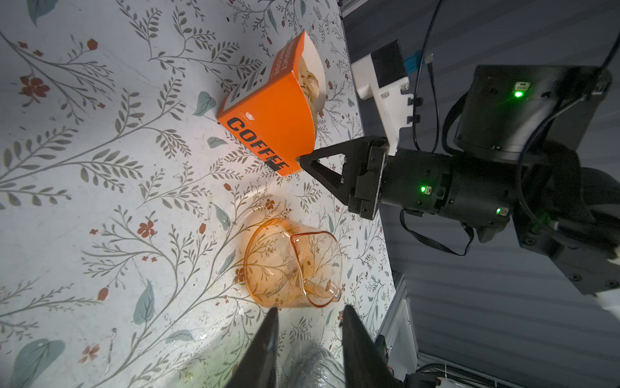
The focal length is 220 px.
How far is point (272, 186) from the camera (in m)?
0.302
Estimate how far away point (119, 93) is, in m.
0.182
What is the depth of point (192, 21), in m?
0.234
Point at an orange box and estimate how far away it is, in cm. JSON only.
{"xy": [268, 113], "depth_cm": 21.7}
